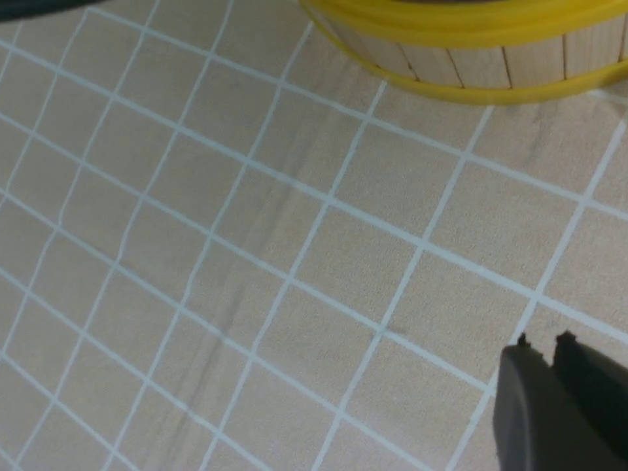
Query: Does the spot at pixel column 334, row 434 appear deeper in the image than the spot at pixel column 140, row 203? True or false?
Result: False.
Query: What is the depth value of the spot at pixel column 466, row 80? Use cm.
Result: Close to 22.9 centimetres.
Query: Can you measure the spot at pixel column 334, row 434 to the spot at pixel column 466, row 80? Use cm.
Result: About 15.4 centimetres, straight-line.
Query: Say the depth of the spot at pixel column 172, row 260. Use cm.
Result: Around 30.2 centimetres.
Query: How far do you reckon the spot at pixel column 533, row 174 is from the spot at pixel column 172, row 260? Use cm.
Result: Best guess: 17.6 centimetres.
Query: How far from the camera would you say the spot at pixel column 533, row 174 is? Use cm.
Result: Roughly 23.6 centimetres from the viewpoint.
